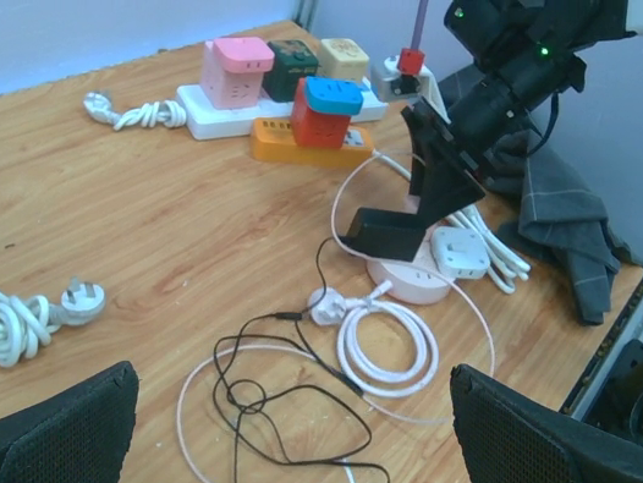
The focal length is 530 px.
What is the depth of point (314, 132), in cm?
64.3
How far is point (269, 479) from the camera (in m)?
0.431
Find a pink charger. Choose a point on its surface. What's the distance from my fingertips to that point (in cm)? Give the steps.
Where the fingertips would meet: at (289, 365), depth ≈ 14.9 cm
Pink charger: at (237, 55), depth ≈ 60.9 cm
Ahead = object depth - fingertip depth = 60.9 - 14.9 = 46.0 cm
Right of the fingertips ≈ -6.2 cm
Down from the fingertips ≈ -30.1 cm
Total distance = √(ahead² + right² + down²) = √(46.0² + (-6.2)² + (-30.1)²) = 55.3 cm
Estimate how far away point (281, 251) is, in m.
0.588
